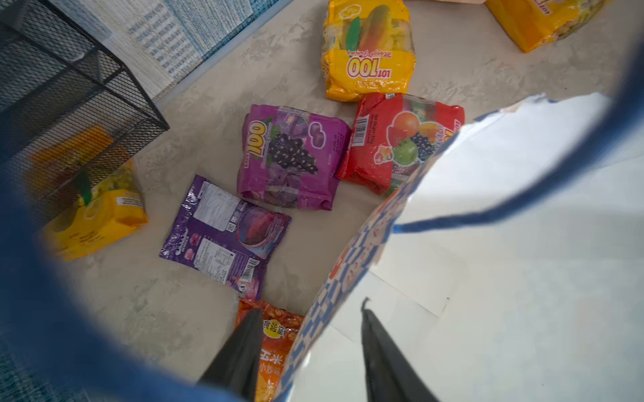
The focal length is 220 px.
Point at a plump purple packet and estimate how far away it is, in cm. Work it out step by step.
Pixel: (224, 238)
Edge pixels: (177, 216), (269, 257)
Span in the image = sqrt((269 - 177)**2 + (257 - 216)**2) = 101 px
Real span ~ 16.2 cm
Depth = focal length * real span / span in the image = 220 * 16.2 / 101 = 35.3 cm
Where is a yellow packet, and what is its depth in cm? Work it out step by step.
Pixel: (367, 49)
Edge pixels: (322, 50), (414, 50)
Span in the image = 414 - 322 = 92 px
Real span ~ 14.4 cm
Depth = focal length * real span / span in the image = 220 * 14.4 / 92 = 34.4 cm
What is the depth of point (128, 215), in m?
0.35
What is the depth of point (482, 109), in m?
0.38
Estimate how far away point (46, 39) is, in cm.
26.1
